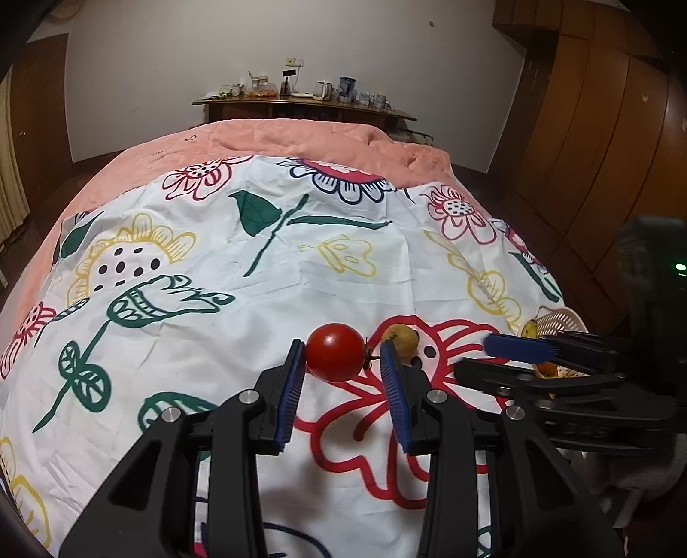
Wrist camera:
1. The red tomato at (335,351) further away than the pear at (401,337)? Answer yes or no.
no
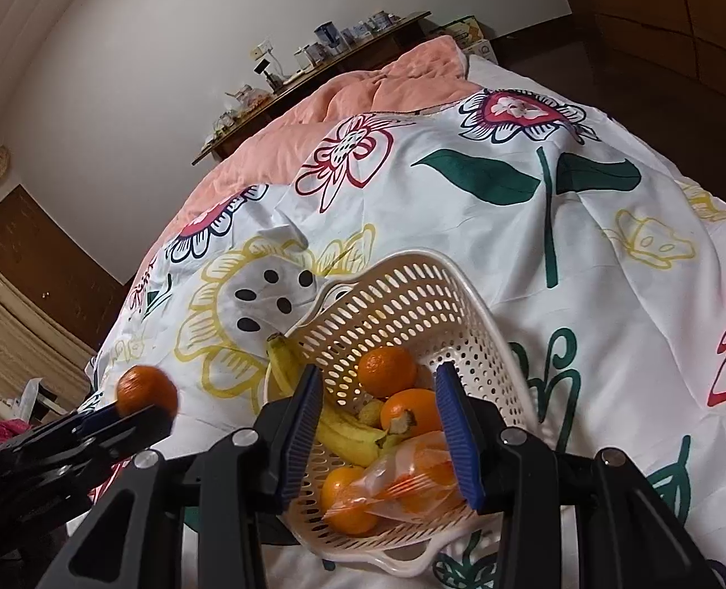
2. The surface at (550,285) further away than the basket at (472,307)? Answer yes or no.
yes
